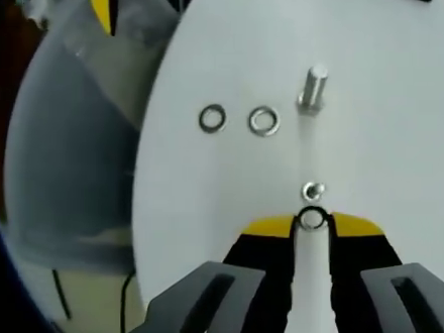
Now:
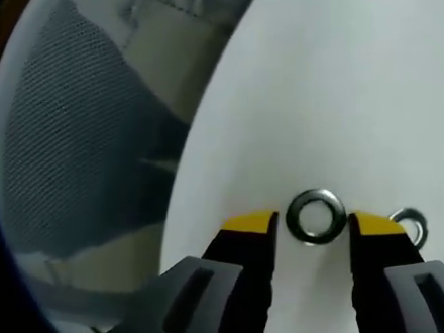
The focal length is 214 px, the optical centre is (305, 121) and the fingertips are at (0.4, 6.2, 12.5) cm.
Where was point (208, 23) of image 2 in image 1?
[153, 48]
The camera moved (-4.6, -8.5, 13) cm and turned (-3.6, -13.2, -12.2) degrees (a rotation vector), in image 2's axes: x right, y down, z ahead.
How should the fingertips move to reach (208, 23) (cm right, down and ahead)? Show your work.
Same point in image 1: (153, 48)
Lens distortion: too large to triangulate
Depth by eye ~ 19.1 cm
Right of the camera ~ -10.2 cm
Down from the camera ~ -10.2 cm
Offset = (right, down, depth) - fingertips = (-10.2, -10.2, 19.1) - (0.4, 6.2, 12.5) = (-10.6, -16.4, 6.6) cm
Between the fingers? no
